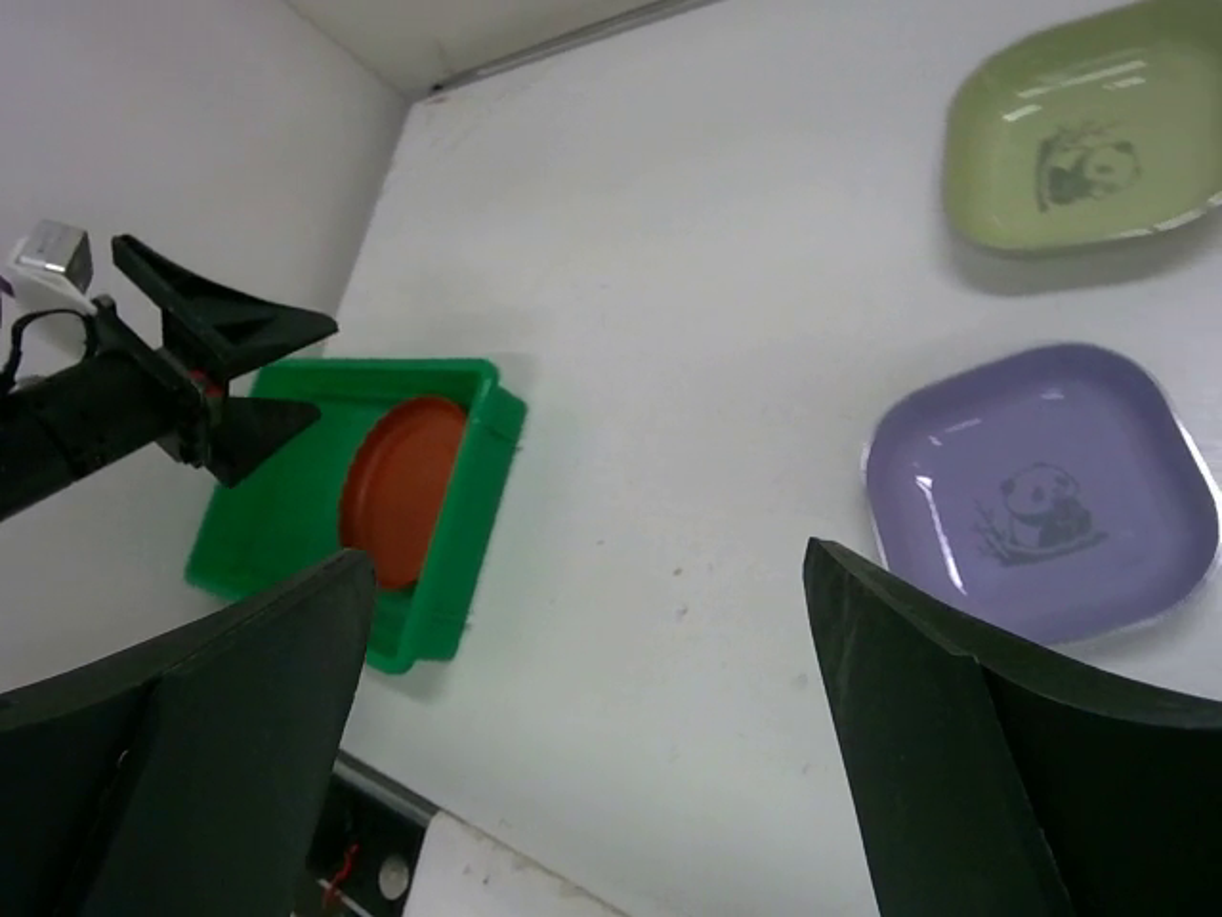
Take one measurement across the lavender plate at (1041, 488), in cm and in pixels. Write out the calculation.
Real span ≈ 14.3 cm
Edges: (996, 363), (1087, 637)
Span in pixels = √((1087 − 996)² + (637 − 363)²) = 289 px
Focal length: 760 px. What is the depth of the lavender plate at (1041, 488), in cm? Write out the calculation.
Depth = focal length × real span / span in pixels = 760 × 14.3 / 289 = 37.6 cm
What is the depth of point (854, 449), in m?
0.451
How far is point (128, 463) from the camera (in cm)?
74.5
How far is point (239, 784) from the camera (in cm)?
9.6
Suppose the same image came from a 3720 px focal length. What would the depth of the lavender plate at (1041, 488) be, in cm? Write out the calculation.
Depth = focal length × real span / span in pixels = 3720 × 14.3 / 289 = 184.1 cm
